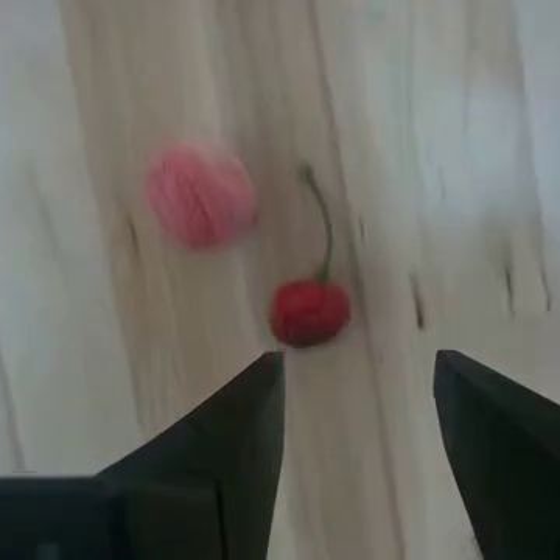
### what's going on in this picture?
a dark gripper is over a pale wooden surface with a red cherry with a green stem and a fuzzy pink ball on it.

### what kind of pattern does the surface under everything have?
wood grain with dark streaks

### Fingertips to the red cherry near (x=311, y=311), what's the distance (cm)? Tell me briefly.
Right now, the red cherry near (x=311, y=311) is 3 centimeters from the gripper tips.

